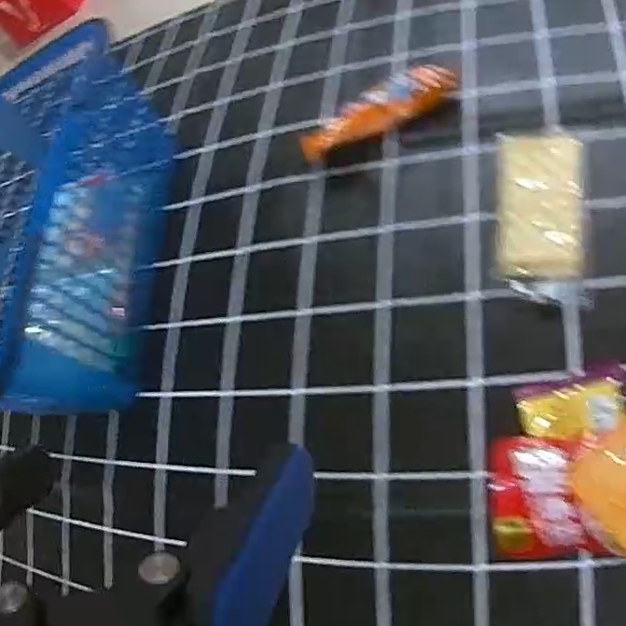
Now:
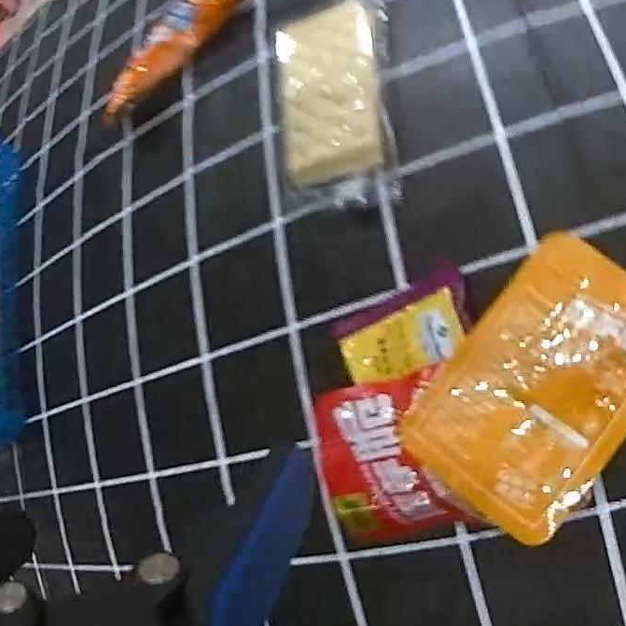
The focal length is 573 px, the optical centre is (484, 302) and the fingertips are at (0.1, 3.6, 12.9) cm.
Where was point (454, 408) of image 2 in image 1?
[609, 466]
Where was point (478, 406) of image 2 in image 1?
out of view
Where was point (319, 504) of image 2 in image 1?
[468, 523]
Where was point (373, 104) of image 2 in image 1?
[578, 227]
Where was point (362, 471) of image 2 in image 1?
[527, 501]
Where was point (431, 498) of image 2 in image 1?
[580, 529]
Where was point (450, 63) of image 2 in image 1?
out of view
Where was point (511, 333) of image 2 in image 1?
out of view
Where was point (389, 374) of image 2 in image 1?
[562, 434]
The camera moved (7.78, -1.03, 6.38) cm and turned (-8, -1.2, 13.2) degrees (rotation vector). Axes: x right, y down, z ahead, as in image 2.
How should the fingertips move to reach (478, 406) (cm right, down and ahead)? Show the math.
Match in image 1: out of view, so can't triangulate
Depth by eye: about 16.9 cm
Right of the camera = (x - centre x) * depth / focal length = (478 - 484) * 16.9 / 573 = -0.2 cm
Down from the camera = (y - centre y) * depth / focal length = (406 - 302) * 16.9 / 573 = 3.1 cm
From the fingertips = (right, down, depth) - fingertips = (-0.2, 3.1, 16.9) - (0.1, 3.6, 12.9) = (-0.3, -0.5, 4.0) cm
If I closed now, would that point be between the fingertips? no
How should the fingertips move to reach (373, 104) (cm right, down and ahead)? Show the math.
Match in image 1: (578, 227)
Lens distortion: large, but it has little effect on this depth
Corrected for the turn = (578, 227) rotated by (8, 1.2, -13.2) degrees = (564, 122)
Parallax in x = 564 - 373 = 191 px
Pixels from centre = 564 - 484 = 80 px
Depth = (focal length * move right - pixels from centre * move ahead) / parallax = (573 * 7.78 - 80 * 6.38) / 191 = (4457.94 - 510.4) / 191 = 3947.54 / 191 = 20.7 cm
Right of the camera: about -4.3 cm
Down from the camera: about -7.6 cm
From the fingertips = (right, down, depth) - fingertips = (-4.3, -7.6, 20.7) - (0.1, 3.6, 12.9) = (-4.4, -11.2, 7.8) cm
If I closed now, would that point be between the fingertips? no
